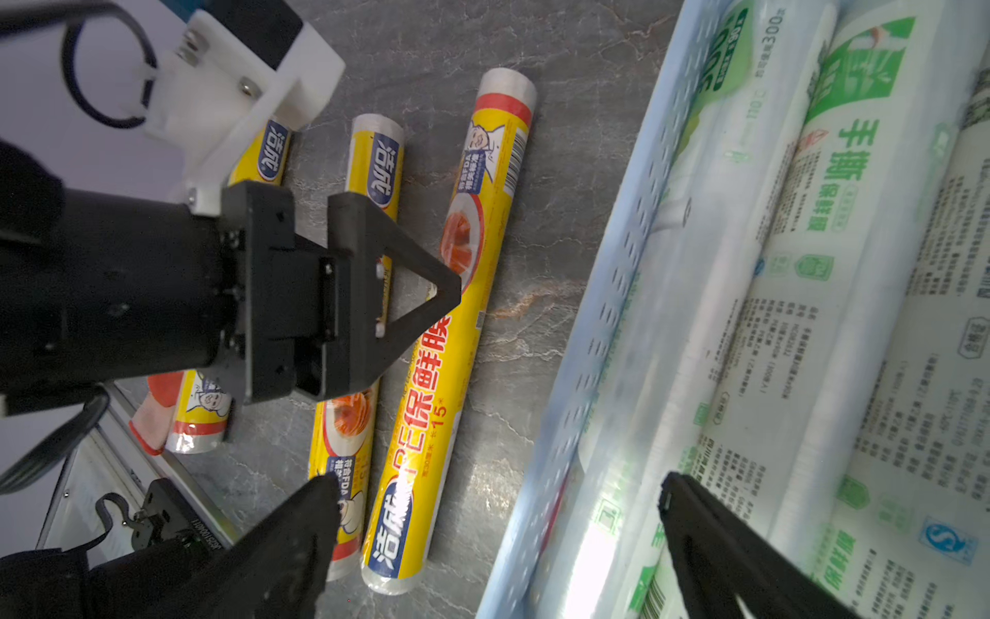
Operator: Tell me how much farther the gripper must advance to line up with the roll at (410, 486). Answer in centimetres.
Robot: 7.5 centimetres.
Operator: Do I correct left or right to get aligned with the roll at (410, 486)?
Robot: Left.
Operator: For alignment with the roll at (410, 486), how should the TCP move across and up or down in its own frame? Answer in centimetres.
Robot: 5.1 centimetres left and 9.4 centimetres down.
